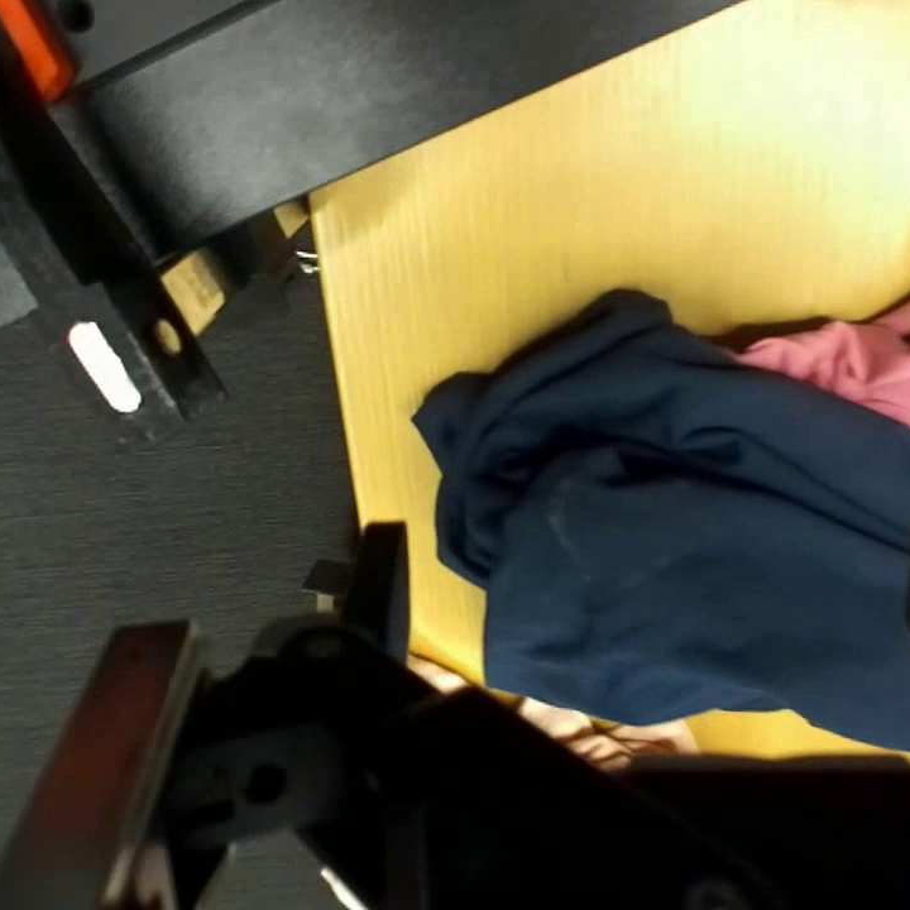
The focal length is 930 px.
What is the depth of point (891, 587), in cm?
34.8
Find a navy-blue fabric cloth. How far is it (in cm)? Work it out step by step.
Position in the image: (686, 503)
Opposite edges: (679, 715), (776, 375)
Apparent span = √((776 - 679)² + (715 - 375)²) = 354 px
Real span ≈ 13.7 cm
Distance from the camera = focal length · real span / apparent span = 930 · 13.7 / 354 = 36.0 cm
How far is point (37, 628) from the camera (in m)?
1.40
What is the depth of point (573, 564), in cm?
33.3
